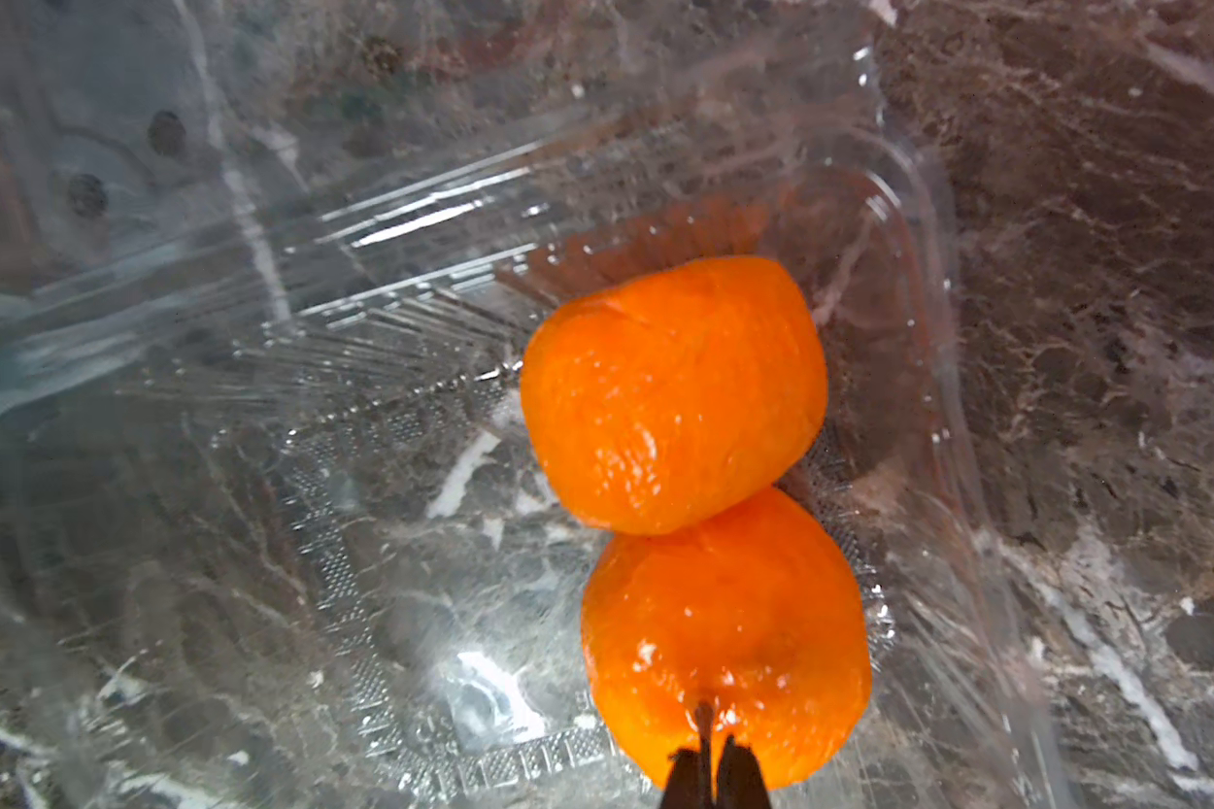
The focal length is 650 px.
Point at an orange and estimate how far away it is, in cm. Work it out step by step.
Location: (725, 611)
Edge pixels: (592, 694), (862, 610)
Size in the image = √((862 − 592)² + (694 − 610)²) = 283 px
Physical size ≈ 5.1 cm
Depth = focal length × physical size ÷ size in the image = 650 × 5.1 ÷ 283 = 11.7 cm
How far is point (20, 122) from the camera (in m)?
0.158
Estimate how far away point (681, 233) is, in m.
0.155
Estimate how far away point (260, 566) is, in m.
0.168
